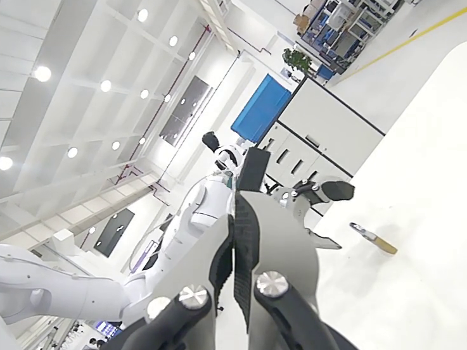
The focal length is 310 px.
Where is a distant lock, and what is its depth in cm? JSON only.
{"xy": [374, 237], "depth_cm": 39.5}
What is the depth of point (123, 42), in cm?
448.3
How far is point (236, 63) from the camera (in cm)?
587.8
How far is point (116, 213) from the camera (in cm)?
577.1
